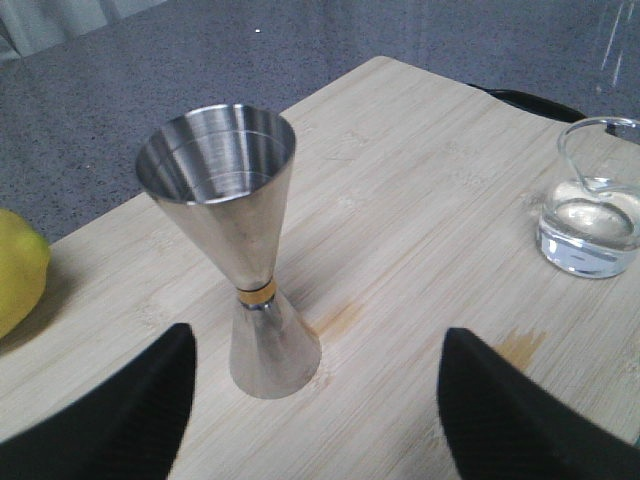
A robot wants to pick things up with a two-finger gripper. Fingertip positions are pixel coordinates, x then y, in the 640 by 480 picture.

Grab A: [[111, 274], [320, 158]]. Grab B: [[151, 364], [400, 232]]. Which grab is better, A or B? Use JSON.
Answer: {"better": "A", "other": "slips"}

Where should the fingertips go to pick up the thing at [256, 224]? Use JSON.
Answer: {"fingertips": [[127, 251], [337, 194]]}

